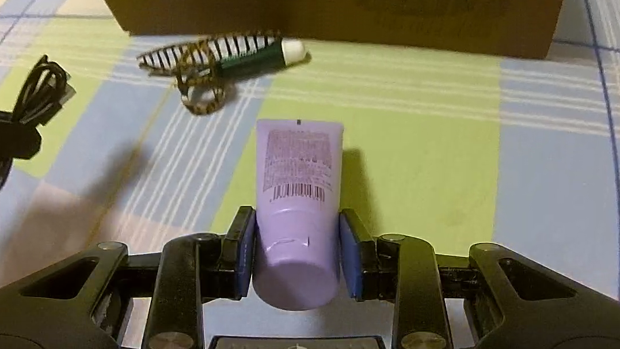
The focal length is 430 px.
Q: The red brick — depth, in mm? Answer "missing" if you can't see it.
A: missing
